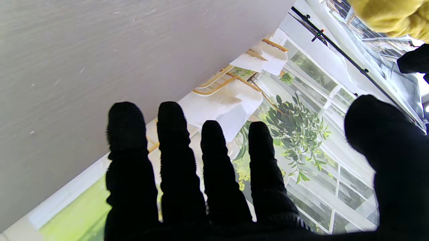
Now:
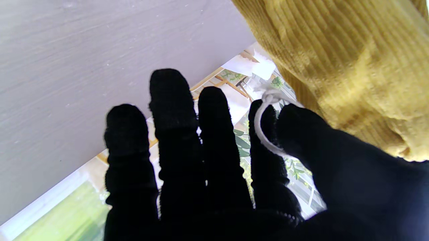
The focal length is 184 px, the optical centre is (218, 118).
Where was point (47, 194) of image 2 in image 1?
[72, 184]
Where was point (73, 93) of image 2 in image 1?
[102, 51]
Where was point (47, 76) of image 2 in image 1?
[82, 21]
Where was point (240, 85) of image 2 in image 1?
[251, 80]
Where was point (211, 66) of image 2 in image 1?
[222, 61]
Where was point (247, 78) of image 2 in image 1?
[257, 74]
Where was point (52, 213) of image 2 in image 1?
[77, 202]
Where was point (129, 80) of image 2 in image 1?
[149, 53]
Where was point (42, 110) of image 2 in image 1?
[75, 64]
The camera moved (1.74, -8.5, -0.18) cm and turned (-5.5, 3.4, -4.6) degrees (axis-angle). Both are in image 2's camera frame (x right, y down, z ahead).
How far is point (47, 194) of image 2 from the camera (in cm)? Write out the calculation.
Same point in image 1: (72, 184)
Lens distortion: small
Without the rotation = (72, 184) rotated by (5.5, -3.4, 4.6) degrees = (53, 155)
Parallax in y = 155 - 194 = -39 px
Pixels from centre = 155 - 118 = 37 px
Depth = (focal length × move down - pixels from centre × move ahead) / parallax = (184 × (-8.5) - 37 × (-0.18)) / (-39) = (-1564 - (-6.66)) / (-39) = -1557.34 / (-39) = 39.9 cm
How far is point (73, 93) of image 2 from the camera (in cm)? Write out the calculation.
Same point in image 1: (102, 51)
Lens distortion: small
Without the rotation = (102, 51) rotated by (5.5, -3.4, 4.6) degrees = (88, 16)
Parallax in y = 16 - 93 = -77 px
Pixels from centre = 16 - 118 = -102 px
Depth = (focal length × move down - pixels from centre × move ahead) / parallax = (184 × (-8.5) - (-102) × (-0.18)) / (-77) = (-1564 - 18.36) / (-77) = -1582.36 / (-77) = 20.6 cm
